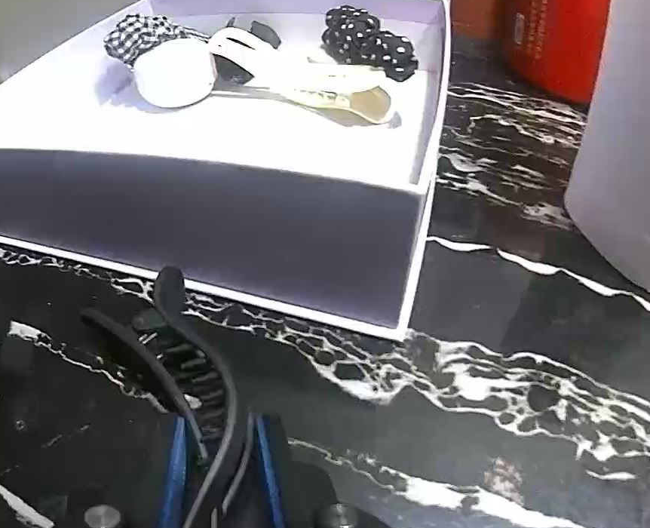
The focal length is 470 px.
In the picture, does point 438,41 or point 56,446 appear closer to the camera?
point 56,446

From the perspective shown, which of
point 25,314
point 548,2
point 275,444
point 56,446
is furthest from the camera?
point 548,2

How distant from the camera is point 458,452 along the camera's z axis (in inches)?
4.90

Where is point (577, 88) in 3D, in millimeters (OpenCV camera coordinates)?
(183, -123, 275)

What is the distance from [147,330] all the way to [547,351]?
13.6 centimetres

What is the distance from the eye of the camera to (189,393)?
12.3 centimetres

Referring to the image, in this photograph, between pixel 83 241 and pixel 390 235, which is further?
pixel 83 241

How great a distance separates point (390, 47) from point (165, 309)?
0.528 ft

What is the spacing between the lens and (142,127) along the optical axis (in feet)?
0.82

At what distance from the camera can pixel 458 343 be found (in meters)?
0.15

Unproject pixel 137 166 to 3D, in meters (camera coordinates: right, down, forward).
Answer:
(-0.055, -0.031, 0.130)

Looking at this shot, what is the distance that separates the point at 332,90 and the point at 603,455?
0.20 meters

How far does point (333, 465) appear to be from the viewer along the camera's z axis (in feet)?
0.40

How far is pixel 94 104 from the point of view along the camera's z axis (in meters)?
0.27

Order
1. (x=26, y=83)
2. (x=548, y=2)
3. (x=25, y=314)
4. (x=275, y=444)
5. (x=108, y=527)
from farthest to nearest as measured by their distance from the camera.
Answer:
1. (x=548, y=2)
2. (x=26, y=83)
3. (x=25, y=314)
4. (x=275, y=444)
5. (x=108, y=527)

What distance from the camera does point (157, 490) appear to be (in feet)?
0.25

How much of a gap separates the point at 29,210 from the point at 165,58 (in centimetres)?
13.0

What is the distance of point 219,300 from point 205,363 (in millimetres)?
38

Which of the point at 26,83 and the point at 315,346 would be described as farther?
the point at 26,83

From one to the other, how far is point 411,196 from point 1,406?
0.489 ft

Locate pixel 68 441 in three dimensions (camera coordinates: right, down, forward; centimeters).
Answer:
(-7.9, 5.6, 12.1)

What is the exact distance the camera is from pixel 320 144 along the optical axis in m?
0.23

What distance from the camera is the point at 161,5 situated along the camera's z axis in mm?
303
